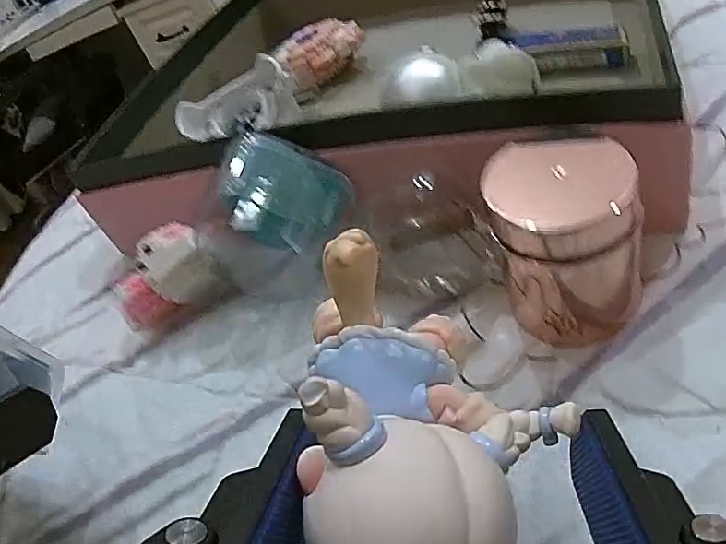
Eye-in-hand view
Verify: width of the pink cylindrical tin > 7.2 cm? Answer: Nope.
How long do you think the pink cylindrical tin is? Roughly is fine. Answer: 6 cm.
